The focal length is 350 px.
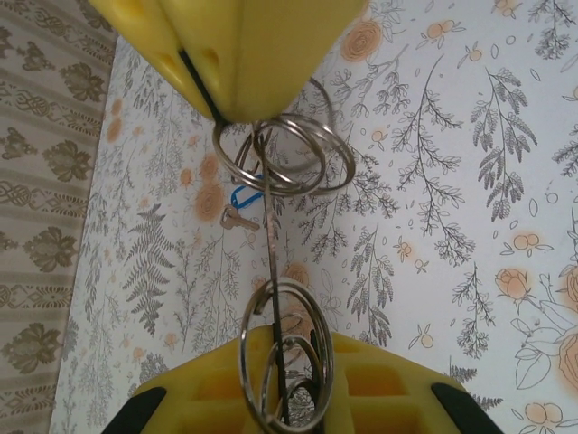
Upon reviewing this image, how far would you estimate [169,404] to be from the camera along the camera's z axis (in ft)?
0.196

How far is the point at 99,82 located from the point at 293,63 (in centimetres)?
68.0

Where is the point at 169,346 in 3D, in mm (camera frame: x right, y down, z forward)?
(-132, 138, 376)

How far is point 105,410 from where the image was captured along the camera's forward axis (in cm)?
41.5

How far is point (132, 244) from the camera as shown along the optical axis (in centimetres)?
45.2

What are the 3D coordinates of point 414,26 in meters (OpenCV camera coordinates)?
(0.102, -0.158, 0.289)

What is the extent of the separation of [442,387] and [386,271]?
204 mm

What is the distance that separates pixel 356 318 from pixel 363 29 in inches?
9.96

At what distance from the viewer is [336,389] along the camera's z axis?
0.064m

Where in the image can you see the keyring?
(247, 194)

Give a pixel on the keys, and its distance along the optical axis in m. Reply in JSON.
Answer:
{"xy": [233, 216], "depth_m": 0.356}

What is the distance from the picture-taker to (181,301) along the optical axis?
378 mm

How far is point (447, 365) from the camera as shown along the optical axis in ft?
0.744

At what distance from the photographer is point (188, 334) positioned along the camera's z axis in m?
0.363

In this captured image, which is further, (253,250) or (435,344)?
(253,250)

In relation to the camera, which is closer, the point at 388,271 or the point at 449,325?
the point at 449,325

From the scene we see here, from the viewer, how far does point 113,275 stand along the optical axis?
46.2 centimetres

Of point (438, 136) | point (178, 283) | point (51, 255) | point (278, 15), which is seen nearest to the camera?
point (278, 15)

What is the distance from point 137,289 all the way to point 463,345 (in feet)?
1.184
